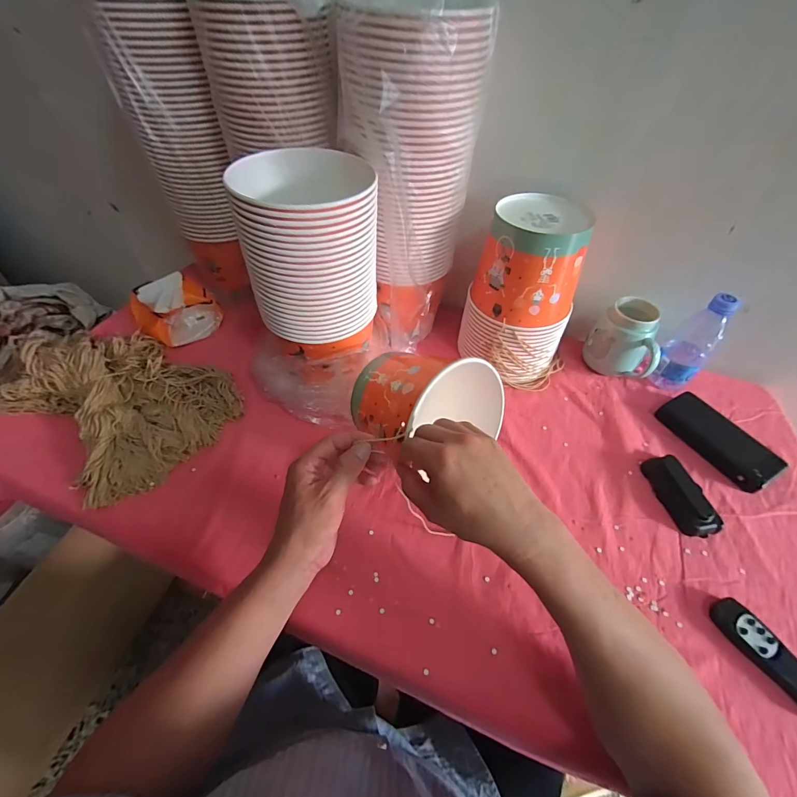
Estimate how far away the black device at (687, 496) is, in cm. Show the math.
Opposite edges: (653, 457), (707, 537)
Real size ~ 12.7 cm
Size in the image = sqrt((707 - 653)**2 + (537 - 457)**2) = 97 px
Focal length ~ 370 px
Distance = focal length * real size / size in the image = 370 * 12.7 / 97 = 48.4 cm
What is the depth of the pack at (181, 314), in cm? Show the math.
Opposite edges: (137, 328), (213, 296)
Real size ~ 14.8 cm
Size in the image = sqrt((213 - 137)**2 + (328 - 296)**2) = 82 px
Distance = focal length * real size / size in the image = 370 * 14.8 / 82 = 66.8 cm
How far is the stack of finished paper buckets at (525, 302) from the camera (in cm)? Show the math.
Opposite edges: (563, 197), (504, 383)
Real size ~ 30.0 cm
Size in the image = sqrt((563 - 504)**2 + (383 - 197)**2) = 195 px
Distance = focal length * real size / size in the image = 370 * 30.0 / 195 = 56.9 cm
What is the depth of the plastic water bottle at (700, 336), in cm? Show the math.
Opposite edges: (738, 298), (654, 385)
Real size ~ 18.5 cm
Size in the image = sqrt((738 - 654)**2 + (385 - 298)**2) = 121 px
Distance = focal length * real size / size in the image = 370 * 18.5 / 121 = 56.6 cm
